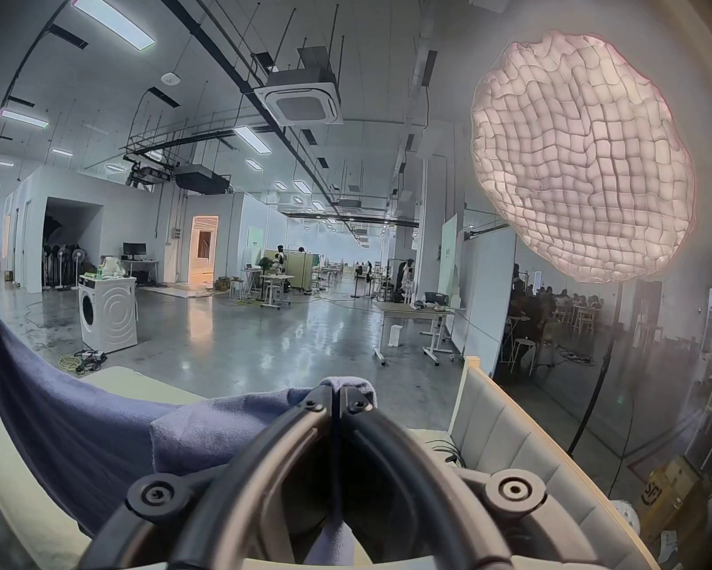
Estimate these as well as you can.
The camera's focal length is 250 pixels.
> What distance separates the spot at pixel 379,264 from the camera in cm? Don't use digits.
seven hundred twenty centimetres
> Which is more close to camera, the spot at pixel 267,167 or the spot at pixel 275,355?
the spot at pixel 275,355
> which is deeper the spot at pixel 471,374 or the spot at pixel 445,289
the spot at pixel 445,289
> Please determine whether the spot at pixel 504,276 is closer to the camera than the spot at pixel 448,99. True or false?
true
